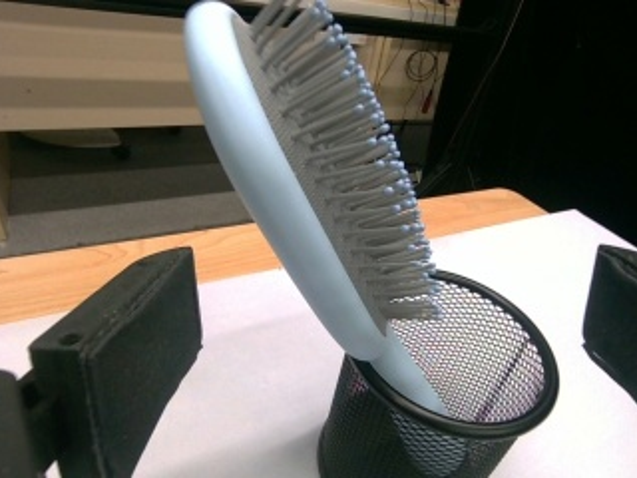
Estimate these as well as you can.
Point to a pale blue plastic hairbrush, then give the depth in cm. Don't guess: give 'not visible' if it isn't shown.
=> (x=305, y=188), 10.2 centimetres
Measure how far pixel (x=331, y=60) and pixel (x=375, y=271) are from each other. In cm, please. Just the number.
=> 5.7
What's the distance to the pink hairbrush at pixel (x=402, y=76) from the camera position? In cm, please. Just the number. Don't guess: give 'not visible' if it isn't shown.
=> not visible
